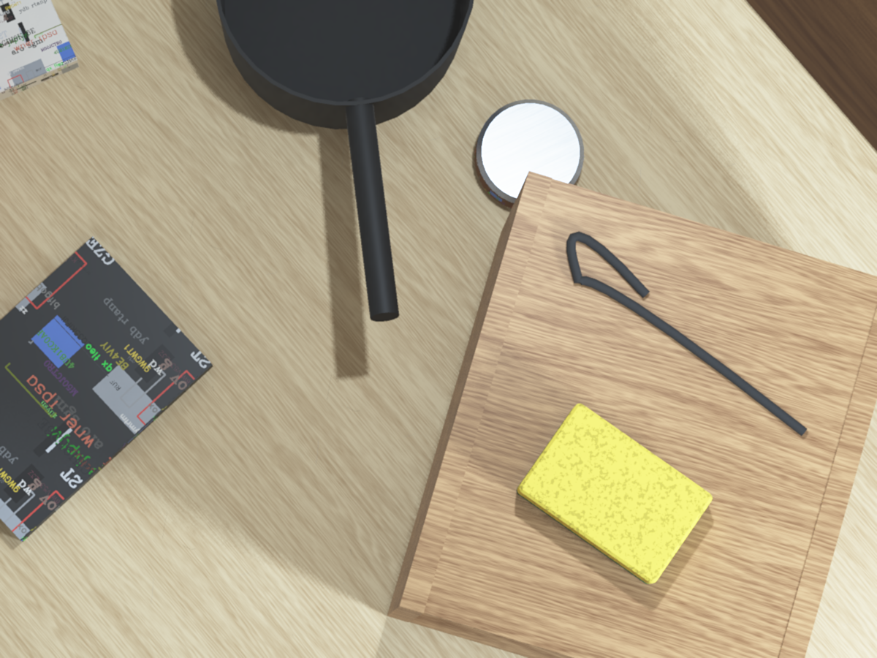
Q: Estimate the true distance between the sponge located at 614,494 and the book located at 81,381. [feet] Format: JSON
A: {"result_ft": 1.6}
Q: Along the viewing direction, how far away is the spot at pixel 535,176? [feet] Format: JSON
A: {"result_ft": 7.0}
Q: What is the depth value of the sponge located at 614,494? [feet] Format: JSON
A: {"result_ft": 6.8}
Q: From the camera, how far is the can located at 527,148? [feet] Format: JSON
A: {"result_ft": 7.8}
